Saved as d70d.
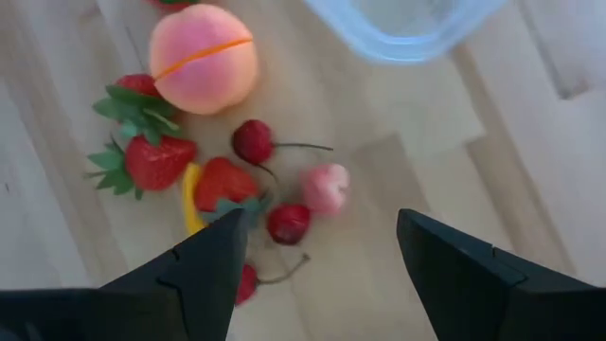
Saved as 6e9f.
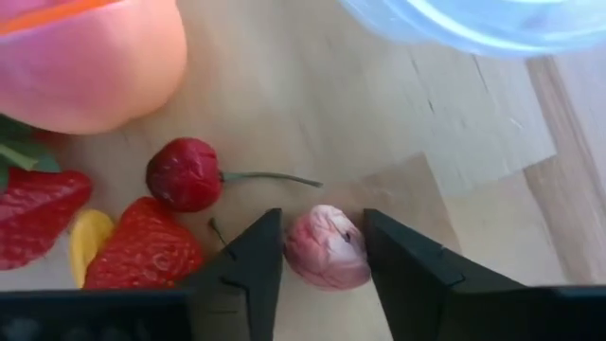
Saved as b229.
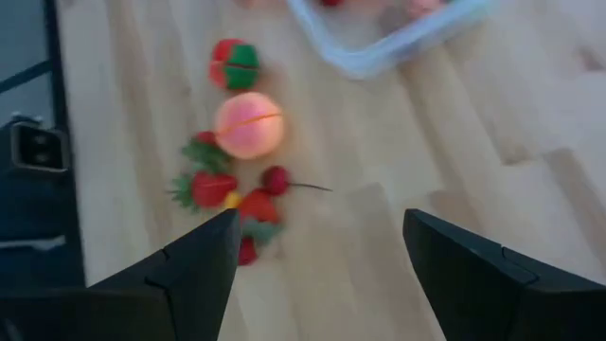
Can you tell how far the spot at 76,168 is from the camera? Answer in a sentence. The distance from the camera to the spot at 76,168 comes out to 0.30 meters.
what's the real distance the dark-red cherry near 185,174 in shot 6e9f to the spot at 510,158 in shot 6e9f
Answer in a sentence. distance from the dark-red cherry near 185,174 in shot 6e9f to the spot at 510,158 in shot 6e9f is roughly 0.11 meters
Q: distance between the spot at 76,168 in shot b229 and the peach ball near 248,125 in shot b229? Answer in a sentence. distance from the spot at 76,168 in shot b229 to the peach ball near 248,125 in shot b229 is roughly 0.20 meters
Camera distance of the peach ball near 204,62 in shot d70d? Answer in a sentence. The range from the camera to the peach ball near 204,62 in shot d70d is 0.14 meters.
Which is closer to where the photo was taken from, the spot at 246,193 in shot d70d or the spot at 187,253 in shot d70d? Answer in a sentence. Between the spot at 246,193 in shot d70d and the spot at 187,253 in shot d70d, the one more in the foreground is the spot at 187,253 in shot d70d.
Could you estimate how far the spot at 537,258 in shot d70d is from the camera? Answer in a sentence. From where the picture was taken, the spot at 537,258 in shot d70d is about 0.17 meters away.
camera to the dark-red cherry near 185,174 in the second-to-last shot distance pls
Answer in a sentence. The dark-red cherry near 185,174 in the second-to-last shot sits 0.09 meters from the camera.
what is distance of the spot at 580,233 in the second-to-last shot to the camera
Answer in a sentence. Seen from the camera, the spot at 580,233 in the second-to-last shot lies at a depth of 0.11 meters.
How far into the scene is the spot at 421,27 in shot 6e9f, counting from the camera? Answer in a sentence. The camera depth at the spot at 421,27 in shot 6e9f is 0.10 meters.
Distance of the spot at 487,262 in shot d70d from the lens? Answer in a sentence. The camera is separated from the spot at 487,262 in shot d70d by 0.07 meters.
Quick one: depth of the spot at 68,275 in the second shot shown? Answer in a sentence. From the lens, the spot at 68,275 in the second shot shown is about 0.11 meters away.
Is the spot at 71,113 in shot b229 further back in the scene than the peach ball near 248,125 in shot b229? Yes.
